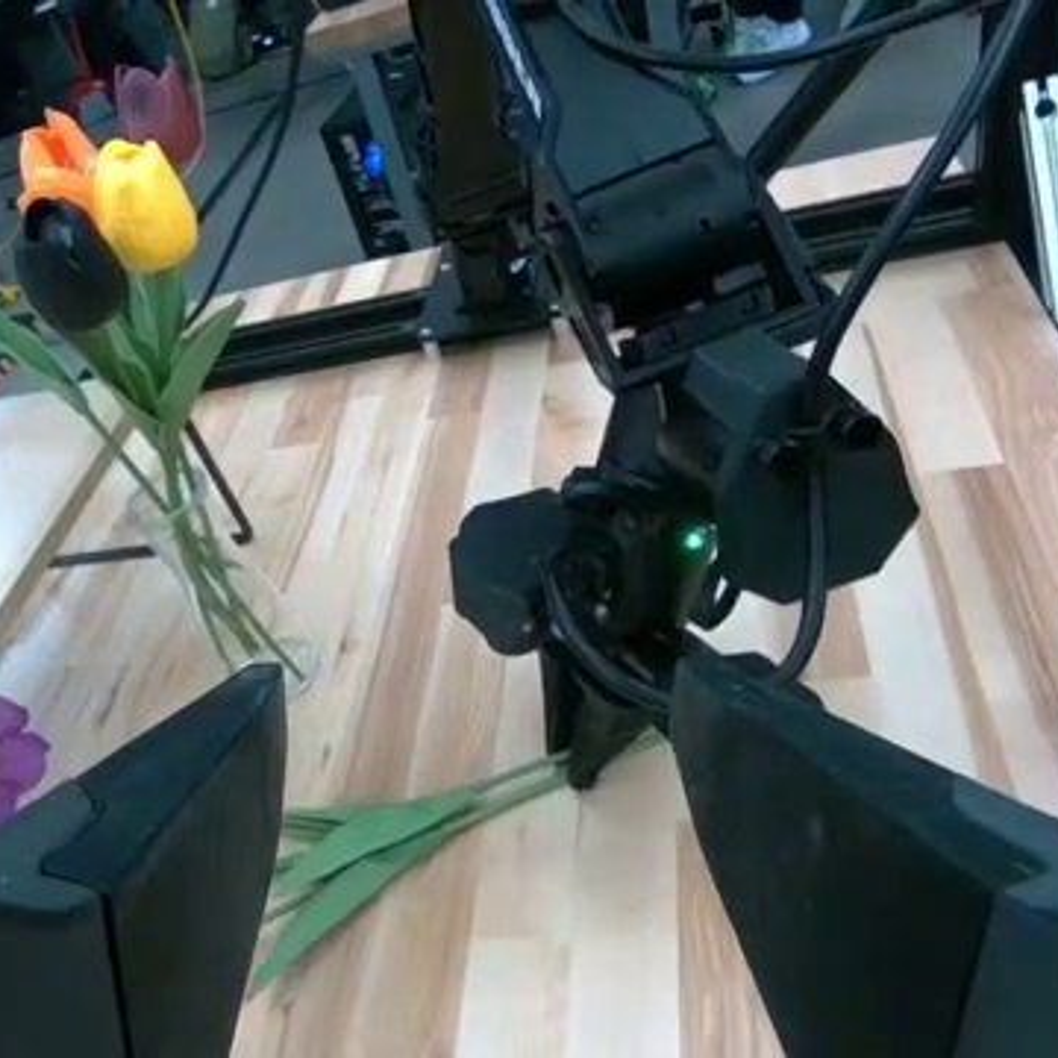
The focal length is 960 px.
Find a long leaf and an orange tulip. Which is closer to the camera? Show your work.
Long leaf: at (389, 824), depth ≈ 46.0 cm
Orange tulip: at (57, 148), depth ≈ 34.8 cm
Comparison: 34.8 < 46.0
Closer: orange tulip
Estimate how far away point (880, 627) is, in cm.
45.7
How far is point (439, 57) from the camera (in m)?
0.575
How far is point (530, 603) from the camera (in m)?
0.354
